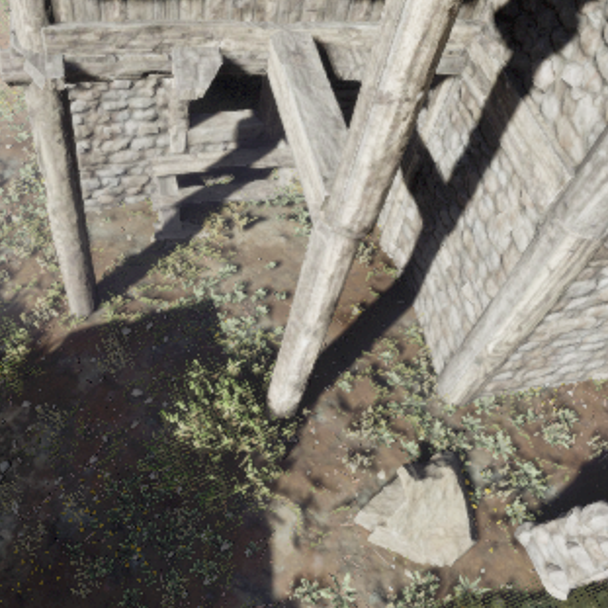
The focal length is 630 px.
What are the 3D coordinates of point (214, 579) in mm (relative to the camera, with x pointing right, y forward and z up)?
(-1045, 6895, -3188)

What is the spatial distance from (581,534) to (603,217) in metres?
3.21

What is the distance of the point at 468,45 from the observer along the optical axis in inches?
282

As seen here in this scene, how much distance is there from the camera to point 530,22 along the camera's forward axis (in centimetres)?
633

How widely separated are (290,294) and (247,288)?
2.19ft

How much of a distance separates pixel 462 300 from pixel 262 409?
9.09ft

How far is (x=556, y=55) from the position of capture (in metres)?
6.05

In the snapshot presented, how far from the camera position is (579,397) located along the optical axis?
27.8 feet

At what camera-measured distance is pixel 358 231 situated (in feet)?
17.3

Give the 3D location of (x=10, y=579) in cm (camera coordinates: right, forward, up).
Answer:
(-355, 703, -335)

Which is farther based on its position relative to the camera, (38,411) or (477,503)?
(38,411)

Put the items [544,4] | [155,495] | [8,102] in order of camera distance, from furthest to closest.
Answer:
1. [8,102]
2. [155,495]
3. [544,4]

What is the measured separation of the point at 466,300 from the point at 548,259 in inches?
64.2

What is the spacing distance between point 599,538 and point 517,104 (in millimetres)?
4319

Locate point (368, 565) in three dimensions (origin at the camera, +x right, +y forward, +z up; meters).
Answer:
(0.72, 7.03, -3.02)

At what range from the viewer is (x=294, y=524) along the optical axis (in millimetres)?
7281

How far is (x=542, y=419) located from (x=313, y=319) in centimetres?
381

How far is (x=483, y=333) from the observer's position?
727 cm

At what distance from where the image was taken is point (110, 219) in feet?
34.7

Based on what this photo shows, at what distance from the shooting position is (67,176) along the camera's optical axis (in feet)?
23.6

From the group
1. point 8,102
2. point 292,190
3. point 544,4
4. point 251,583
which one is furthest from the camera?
point 8,102

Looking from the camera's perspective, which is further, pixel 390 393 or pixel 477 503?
pixel 390 393

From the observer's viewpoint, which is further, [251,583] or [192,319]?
[192,319]
